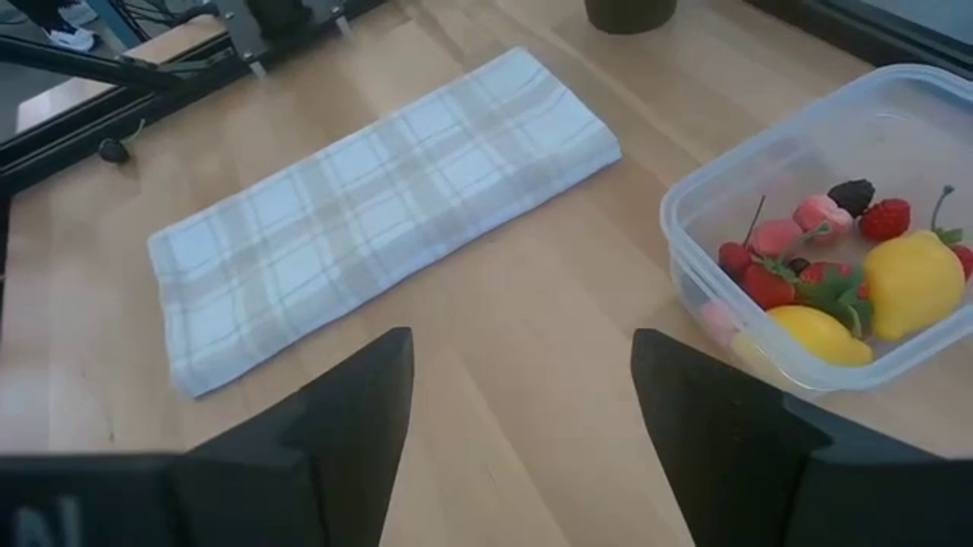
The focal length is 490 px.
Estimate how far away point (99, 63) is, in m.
0.494
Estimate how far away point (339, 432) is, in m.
0.061
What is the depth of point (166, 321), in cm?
36.1
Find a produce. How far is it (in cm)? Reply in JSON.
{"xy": [829, 281], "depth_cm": 25.8}
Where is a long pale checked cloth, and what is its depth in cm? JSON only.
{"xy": [380, 205], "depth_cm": 37.9}
